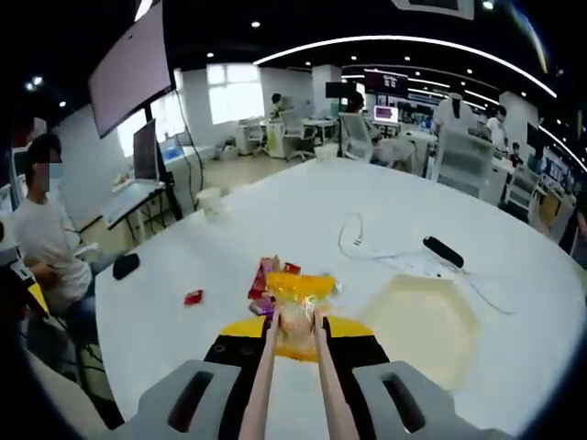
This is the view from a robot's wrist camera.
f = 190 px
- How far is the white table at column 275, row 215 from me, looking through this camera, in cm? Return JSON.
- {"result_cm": 53.4}
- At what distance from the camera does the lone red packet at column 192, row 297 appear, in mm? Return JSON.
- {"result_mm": 304}
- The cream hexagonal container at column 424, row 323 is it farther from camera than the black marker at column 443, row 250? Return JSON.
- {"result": false}
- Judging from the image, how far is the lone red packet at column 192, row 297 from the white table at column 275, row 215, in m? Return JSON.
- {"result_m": 0.311}
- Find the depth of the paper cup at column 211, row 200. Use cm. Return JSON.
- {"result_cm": 50.0}
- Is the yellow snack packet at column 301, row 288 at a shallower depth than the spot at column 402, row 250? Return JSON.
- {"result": true}
